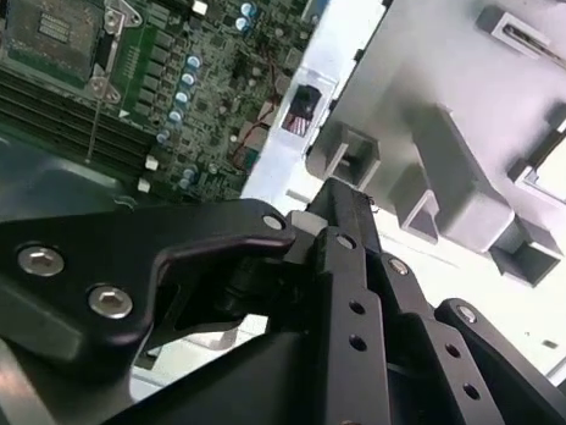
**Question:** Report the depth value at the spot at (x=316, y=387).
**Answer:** Its depth is about 6.8 cm.

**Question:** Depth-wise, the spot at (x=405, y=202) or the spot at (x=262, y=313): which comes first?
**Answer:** The spot at (x=262, y=313) is closer.

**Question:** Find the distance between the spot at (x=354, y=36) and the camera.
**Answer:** The depth is 17.2 cm.

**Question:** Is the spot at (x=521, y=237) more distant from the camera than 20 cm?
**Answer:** yep

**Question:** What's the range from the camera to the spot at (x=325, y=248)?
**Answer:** About 11.2 cm.

